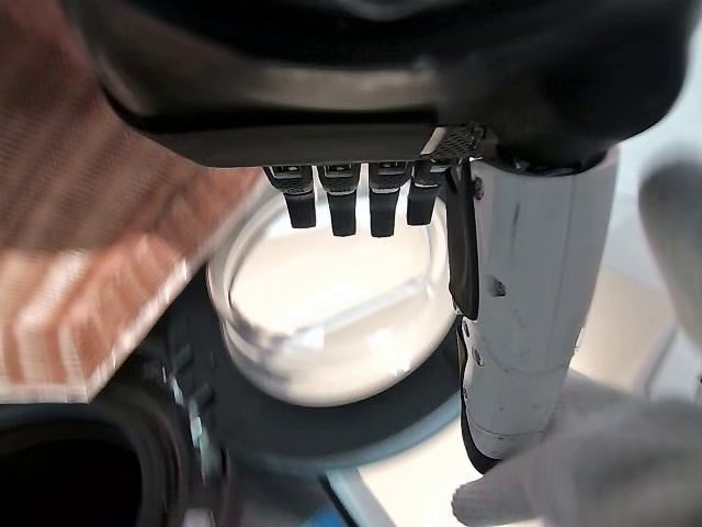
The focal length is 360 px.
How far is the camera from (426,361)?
28.2cm

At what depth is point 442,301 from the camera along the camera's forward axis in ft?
0.98

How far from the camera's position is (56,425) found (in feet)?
1.26

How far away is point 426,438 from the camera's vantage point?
254 millimetres

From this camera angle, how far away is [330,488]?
0.35m
